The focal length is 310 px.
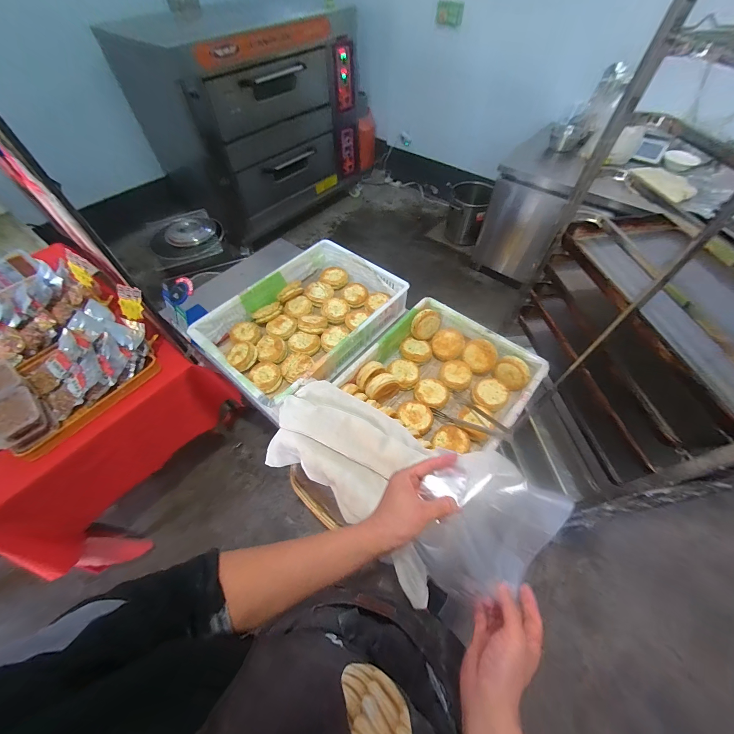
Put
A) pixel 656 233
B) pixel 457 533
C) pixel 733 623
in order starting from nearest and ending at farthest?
pixel 457 533, pixel 656 233, pixel 733 623

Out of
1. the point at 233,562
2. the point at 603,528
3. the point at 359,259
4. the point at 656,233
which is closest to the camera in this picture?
the point at 233,562

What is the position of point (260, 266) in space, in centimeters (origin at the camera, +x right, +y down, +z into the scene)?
(-48.2, -45.8, 140.0)

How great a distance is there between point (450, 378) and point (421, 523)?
1.858 feet

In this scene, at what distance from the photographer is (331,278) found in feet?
3.824

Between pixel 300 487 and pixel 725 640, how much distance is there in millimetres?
2181

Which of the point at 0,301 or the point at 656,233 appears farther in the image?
the point at 0,301

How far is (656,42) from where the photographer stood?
508mm

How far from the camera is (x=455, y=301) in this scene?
217.5 centimetres

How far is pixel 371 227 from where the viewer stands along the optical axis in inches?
102.48

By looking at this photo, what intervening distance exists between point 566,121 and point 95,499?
308.0 centimetres

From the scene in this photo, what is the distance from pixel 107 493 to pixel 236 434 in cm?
69.7

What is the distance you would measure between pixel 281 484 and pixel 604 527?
148.7 centimetres

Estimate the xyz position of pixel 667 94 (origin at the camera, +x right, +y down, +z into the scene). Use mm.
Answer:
(1707, -1550, 1754)

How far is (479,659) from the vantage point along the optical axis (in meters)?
0.386

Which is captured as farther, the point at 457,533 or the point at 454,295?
the point at 454,295

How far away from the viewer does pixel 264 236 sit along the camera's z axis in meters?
2.511

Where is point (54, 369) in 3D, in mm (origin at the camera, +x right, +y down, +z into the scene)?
(-1106, 10, 1092)

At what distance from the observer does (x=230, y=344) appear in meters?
1.020

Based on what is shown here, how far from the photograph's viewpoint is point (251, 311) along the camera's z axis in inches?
42.68

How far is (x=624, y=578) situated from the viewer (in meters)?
1.302

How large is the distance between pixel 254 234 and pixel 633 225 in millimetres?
2370

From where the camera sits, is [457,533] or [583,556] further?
[583,556]
